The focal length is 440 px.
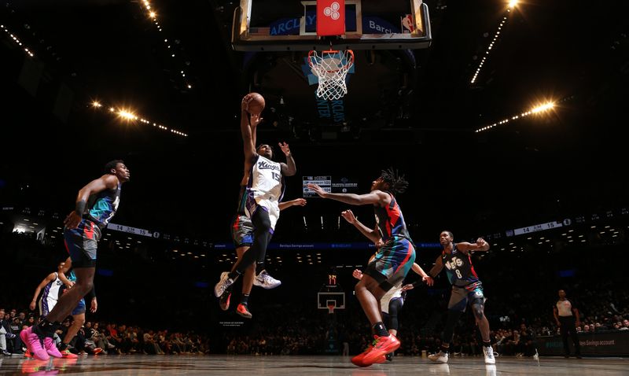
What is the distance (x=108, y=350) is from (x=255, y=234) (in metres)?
12.6

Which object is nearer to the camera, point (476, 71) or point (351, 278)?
point (476, 71)

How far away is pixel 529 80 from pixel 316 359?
1154 cm

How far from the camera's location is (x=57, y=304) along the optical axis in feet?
14.4

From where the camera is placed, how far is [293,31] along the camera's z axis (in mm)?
8562

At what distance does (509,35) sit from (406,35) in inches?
297

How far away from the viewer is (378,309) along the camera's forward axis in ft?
14.7

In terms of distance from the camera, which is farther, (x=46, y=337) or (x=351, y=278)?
(x=351, y=278)

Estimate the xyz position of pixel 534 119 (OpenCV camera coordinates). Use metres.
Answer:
(8.64, -2.71, 17.28)

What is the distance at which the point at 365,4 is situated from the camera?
30.2ft

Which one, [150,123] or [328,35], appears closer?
[328,35]

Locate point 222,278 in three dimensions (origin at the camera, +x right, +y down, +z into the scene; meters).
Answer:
(-1.07, 1.05, 5.08)

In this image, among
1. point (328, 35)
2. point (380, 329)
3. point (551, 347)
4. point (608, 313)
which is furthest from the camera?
point (608, 313)

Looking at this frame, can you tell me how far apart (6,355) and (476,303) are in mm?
9803

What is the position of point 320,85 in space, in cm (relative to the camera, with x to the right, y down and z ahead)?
(13, -229, 980)

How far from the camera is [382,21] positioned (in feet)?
27.5

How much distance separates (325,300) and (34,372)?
2153 cm

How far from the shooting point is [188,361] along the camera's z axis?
6844mm

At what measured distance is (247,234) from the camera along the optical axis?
5504 millimetres

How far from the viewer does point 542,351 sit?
13977 millimetres

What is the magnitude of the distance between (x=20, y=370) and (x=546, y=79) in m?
15.9

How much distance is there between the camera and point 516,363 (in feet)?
23.5

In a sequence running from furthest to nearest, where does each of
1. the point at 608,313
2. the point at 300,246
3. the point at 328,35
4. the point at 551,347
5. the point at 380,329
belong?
the point at 300,246
the point at 608,313
the point at 551,347
the point at 328,35
the point at 380,329
